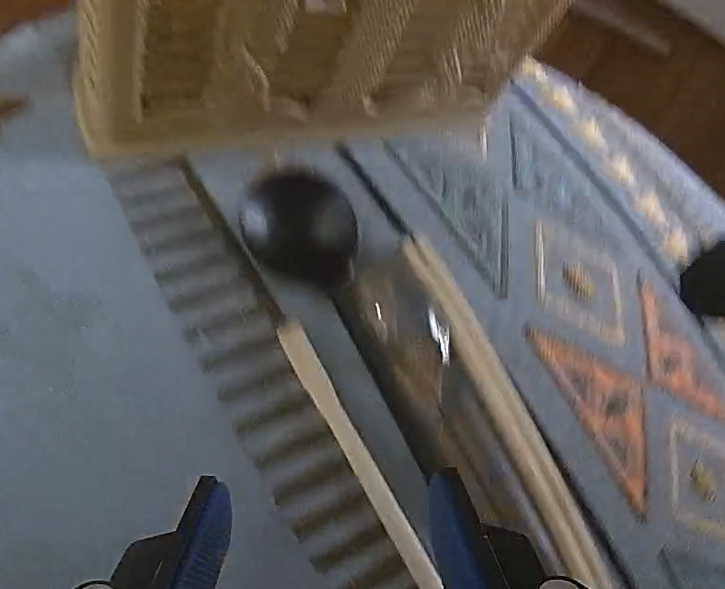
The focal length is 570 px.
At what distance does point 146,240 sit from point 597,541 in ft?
0.586

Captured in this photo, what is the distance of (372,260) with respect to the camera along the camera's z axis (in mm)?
195

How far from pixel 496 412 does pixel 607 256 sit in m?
0.111

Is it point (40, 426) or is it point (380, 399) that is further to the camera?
point (380, 399)

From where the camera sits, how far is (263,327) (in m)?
0.168

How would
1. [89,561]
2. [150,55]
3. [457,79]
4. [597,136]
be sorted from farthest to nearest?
1. [597,136]
2. [457,79]
3. [150,55]
4. [89,561]

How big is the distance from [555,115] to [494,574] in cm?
27.0

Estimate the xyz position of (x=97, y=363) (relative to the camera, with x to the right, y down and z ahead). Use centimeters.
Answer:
(-7.4, 1.8, 14.5)

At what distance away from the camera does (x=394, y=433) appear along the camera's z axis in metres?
0.163

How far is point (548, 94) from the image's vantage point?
304 millimetres

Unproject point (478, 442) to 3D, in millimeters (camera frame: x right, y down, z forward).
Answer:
(37, 46, 171)

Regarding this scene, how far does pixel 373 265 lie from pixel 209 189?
0.205ft

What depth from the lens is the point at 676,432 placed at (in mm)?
204

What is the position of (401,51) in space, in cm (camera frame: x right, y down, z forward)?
(1.5, -8.7, 19.0)

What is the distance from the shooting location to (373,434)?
0.161 metres

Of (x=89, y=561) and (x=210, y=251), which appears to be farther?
(x=210, y=251)

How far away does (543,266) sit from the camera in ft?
0.733

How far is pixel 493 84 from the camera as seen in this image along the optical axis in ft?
0.762

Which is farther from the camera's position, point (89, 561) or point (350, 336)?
point (350, 336)

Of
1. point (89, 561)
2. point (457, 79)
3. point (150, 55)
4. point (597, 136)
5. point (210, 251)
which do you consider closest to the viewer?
point (89, 561)

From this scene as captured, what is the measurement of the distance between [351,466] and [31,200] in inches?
5.31

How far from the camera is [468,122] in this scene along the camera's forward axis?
249 mm

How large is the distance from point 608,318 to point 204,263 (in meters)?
0.162
